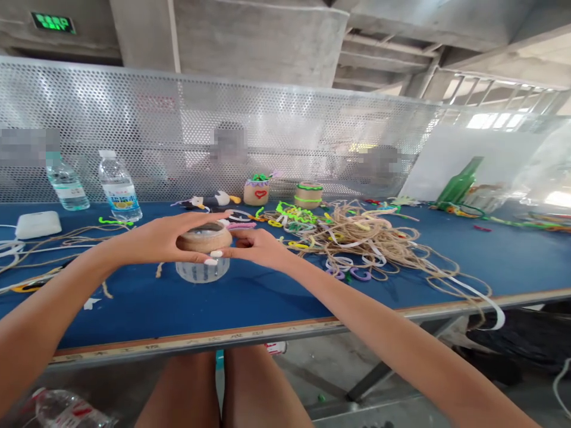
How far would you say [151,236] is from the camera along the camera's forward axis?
0.613ft

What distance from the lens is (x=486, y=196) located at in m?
0.922

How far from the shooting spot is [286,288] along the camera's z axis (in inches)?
11.87

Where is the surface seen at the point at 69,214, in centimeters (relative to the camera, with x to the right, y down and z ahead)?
(-64.6, 0.2, 45.6)

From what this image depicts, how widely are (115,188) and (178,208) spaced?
21.0 cm

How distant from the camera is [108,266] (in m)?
0.162

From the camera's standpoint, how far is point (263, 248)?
10.36 inches

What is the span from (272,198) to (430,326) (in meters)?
0.674

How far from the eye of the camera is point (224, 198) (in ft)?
2.183

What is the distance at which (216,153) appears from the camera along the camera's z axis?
122.9cm

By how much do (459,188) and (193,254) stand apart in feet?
3.399

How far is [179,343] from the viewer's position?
19.6 centimetres

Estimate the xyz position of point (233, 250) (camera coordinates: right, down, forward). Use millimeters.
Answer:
(-71, 66, 251)

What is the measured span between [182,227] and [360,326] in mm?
267

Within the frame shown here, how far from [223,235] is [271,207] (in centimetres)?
54.4

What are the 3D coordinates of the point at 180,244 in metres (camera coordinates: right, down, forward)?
(-0.140, 0.055, 0.231)

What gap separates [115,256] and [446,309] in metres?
0.474

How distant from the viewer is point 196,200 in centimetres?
61.9
